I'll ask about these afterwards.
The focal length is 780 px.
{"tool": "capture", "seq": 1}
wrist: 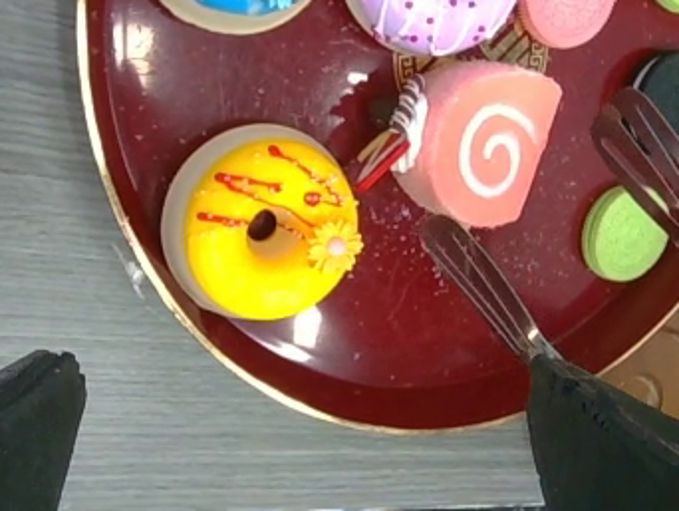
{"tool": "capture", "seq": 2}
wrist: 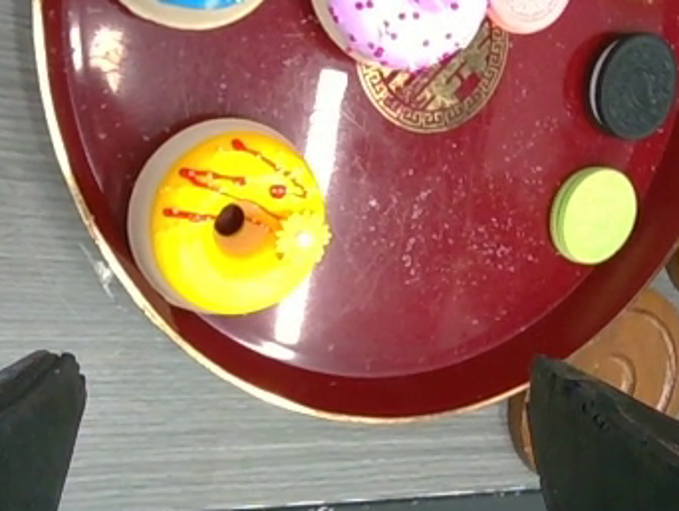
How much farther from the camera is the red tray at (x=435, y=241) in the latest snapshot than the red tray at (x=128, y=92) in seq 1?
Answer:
2.9 inches
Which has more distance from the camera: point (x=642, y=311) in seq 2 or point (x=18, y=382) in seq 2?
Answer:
point (x=642, y=311) in seq 2
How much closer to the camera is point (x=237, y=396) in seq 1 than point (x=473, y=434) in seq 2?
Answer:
2.6 inches
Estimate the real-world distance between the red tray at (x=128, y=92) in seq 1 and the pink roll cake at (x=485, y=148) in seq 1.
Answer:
roughly 4.9 inches
